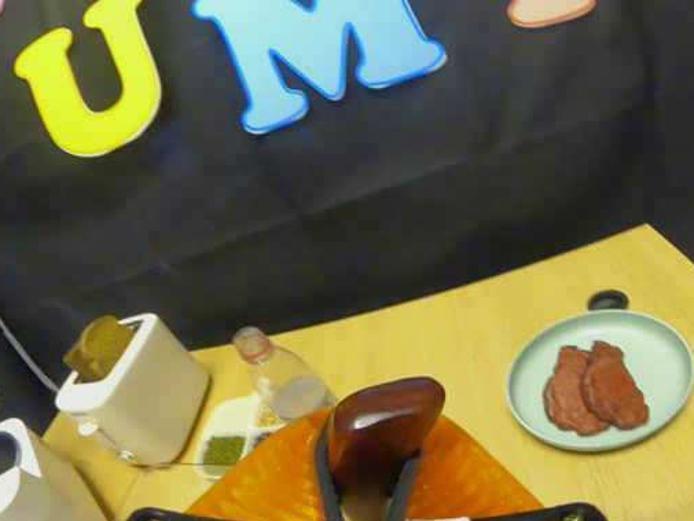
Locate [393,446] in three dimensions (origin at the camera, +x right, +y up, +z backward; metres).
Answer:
(0.011, -0.053, -0.102)

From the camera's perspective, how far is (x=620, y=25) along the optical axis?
0.544 meters

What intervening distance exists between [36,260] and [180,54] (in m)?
0.605

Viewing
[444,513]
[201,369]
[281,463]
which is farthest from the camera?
[201,369]

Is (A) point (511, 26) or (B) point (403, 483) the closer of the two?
(B) point (403, 483)

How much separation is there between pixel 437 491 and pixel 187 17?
0.801 meters

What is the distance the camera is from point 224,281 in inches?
32.59

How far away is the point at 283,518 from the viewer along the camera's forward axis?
8.3cm

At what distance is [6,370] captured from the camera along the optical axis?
85.3 centimetres

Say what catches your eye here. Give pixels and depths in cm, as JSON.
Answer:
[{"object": "wooden spoon", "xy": [381, 429], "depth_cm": 10.0}, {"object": "pale round plate", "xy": [646, 340], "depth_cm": 41.9}, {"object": "tilted white box", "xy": [142, 395], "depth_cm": 54.7}]

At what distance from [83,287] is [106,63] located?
1.757ft

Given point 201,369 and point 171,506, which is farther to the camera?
point 201,369

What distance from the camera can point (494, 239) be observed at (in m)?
0.741

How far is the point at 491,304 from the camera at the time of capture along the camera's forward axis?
63.0 centimetres

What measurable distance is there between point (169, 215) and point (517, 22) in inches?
28.14

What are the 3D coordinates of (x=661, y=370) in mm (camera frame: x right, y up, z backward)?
(331, -144, -377)

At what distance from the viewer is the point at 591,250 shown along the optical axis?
0.630 m

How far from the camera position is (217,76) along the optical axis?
663 mm
